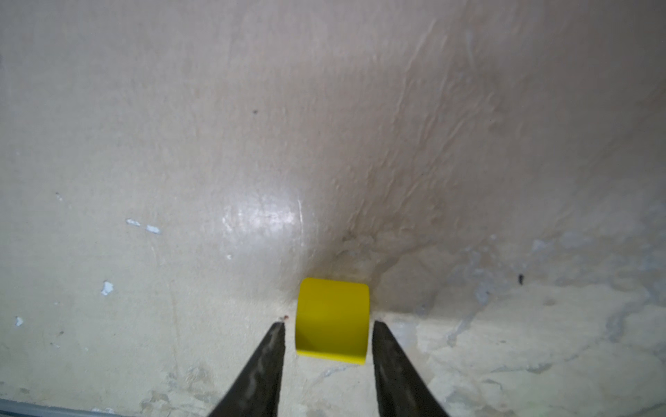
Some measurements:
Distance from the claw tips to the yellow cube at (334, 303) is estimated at 15 mm.
